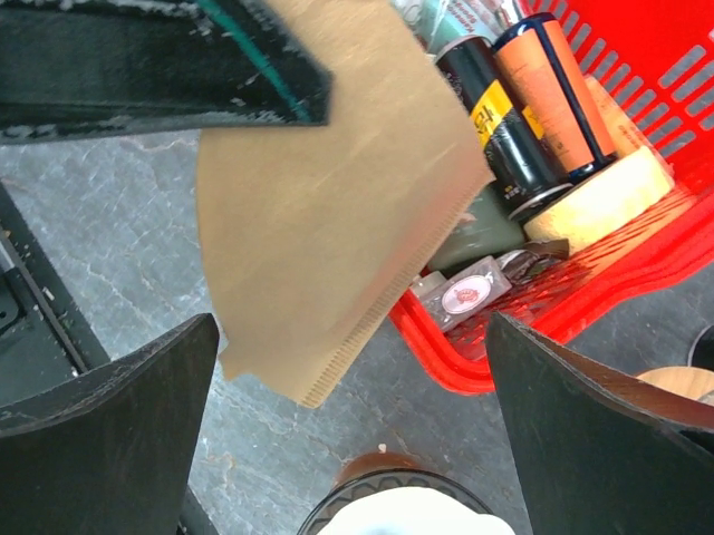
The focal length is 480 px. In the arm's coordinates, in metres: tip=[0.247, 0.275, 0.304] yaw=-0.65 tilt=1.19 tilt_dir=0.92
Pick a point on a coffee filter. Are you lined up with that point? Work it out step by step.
Coffee filter: at (333, 223)
Where the gripper would land if lowered vertically: (350, 328)
Error right in the picture ≈ -0.004 m
Error up in the picture ≈ 0.025 m
Picture right, in the arm's axes = (cos(yaw), sin(yaw)) = (cos(-0.65), sin(-0.65)) = (0.796, -0.605)
Picture up, in the arm's axes = (-sin(yaw), cos(yaw)) = (0.605, 0.796)
Move = error right × picture right + error up × picture up = -0.004 × (0.796, -0.605) + 0.025 × (0.605, 0.796) = (0.012, 0.022) m
New position = tip + move = (0.247, 0.275) + (0.012, 0.022) = (0.259, 0.297) m
Distance to move = √(0.012² + 0.022²) = 0.025 m
Lined up (within 0.02 m)? 0.025 ≥ 0.02, so no
